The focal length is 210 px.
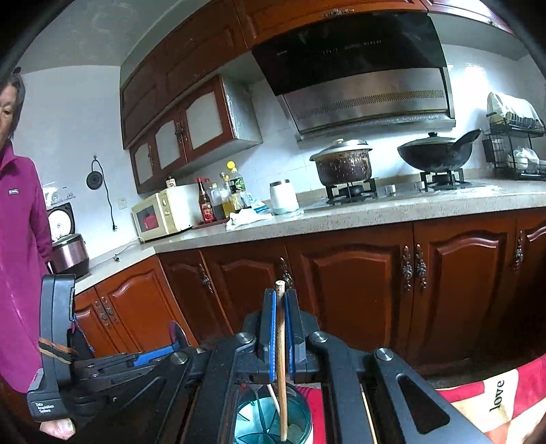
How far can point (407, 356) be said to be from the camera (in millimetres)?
619

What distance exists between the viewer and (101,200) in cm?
116.4

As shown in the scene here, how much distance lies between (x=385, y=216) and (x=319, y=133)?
2.315ft

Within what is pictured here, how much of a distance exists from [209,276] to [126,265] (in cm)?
47.4

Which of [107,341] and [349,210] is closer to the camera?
[349,210]

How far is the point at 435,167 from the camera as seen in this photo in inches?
22.08

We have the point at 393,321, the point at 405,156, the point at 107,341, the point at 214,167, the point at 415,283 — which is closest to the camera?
the point at 415,283

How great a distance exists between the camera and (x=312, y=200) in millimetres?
1041

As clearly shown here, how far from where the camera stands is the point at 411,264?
527 millimetres

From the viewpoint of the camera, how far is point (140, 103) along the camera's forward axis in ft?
3.536

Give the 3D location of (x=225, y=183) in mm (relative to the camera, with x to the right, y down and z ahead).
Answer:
(-280, -331, 1128)

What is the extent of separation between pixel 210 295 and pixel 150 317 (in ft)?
1.367

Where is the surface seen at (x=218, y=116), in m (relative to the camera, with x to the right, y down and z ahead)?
(-0.299, -0.667, 0.938)

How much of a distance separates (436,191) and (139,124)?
71.22 inches

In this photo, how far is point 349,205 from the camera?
63.2cm

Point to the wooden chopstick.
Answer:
(281,359)

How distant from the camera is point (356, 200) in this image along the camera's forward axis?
66.2cm

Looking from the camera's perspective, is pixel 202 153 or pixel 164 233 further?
pixel 164 233
